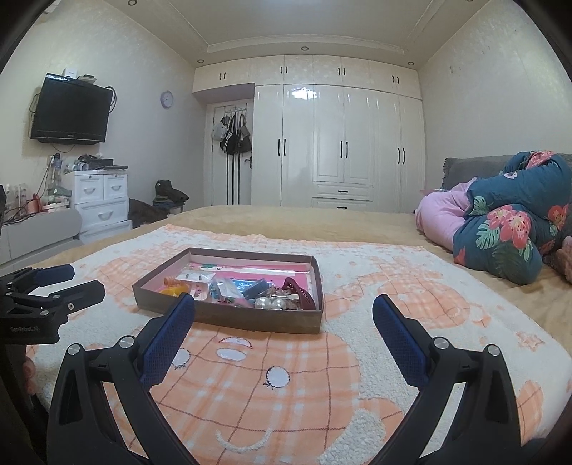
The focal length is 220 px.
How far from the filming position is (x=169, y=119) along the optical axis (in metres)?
2.25

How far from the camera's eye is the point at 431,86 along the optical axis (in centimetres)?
188.1

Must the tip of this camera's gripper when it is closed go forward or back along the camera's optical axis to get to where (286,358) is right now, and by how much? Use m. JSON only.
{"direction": "forward", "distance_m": 0.098}

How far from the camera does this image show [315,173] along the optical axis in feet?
8.84

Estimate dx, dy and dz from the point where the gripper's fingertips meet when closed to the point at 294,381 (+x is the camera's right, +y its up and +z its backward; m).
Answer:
(0.010, -0.114, -0.061)

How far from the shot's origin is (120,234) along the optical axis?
717mm

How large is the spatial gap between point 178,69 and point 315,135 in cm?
216.1

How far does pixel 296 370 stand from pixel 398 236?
0.85 m

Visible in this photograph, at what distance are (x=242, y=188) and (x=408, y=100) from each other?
9.372 ft

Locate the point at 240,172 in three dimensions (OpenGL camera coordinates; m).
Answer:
(-0.677, 0.987, -3.319)

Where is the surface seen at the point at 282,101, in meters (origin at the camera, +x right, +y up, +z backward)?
(-0.021, 1.773, -2.517)

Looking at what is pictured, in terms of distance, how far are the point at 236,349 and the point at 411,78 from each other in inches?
142.87

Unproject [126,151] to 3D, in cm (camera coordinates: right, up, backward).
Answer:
(-158.6, 84.5, -167.4)

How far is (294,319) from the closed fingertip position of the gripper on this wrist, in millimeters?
162

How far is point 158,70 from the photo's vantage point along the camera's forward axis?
174.9 centimetres

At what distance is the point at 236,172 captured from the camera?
333.6 centimetres

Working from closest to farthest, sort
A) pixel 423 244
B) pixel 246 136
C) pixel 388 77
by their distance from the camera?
pixel 423 244
pixel 388 77
pixel 246 136

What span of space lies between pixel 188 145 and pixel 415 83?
3.50 m

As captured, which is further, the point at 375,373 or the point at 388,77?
the point at 388,77

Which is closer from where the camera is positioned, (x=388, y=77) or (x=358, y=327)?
(x=358, y=327)

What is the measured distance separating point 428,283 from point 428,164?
2.75 metres

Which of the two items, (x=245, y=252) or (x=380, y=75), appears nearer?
(x=245, y=252)

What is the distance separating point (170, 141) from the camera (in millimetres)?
2392

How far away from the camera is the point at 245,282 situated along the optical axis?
0.42 m

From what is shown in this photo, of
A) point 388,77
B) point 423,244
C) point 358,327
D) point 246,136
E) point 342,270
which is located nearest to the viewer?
point 358,327

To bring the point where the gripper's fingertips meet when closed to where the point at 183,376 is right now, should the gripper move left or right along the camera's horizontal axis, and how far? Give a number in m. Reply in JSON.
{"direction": "left", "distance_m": 0.106}

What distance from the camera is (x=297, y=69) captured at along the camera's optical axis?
7.798 feet
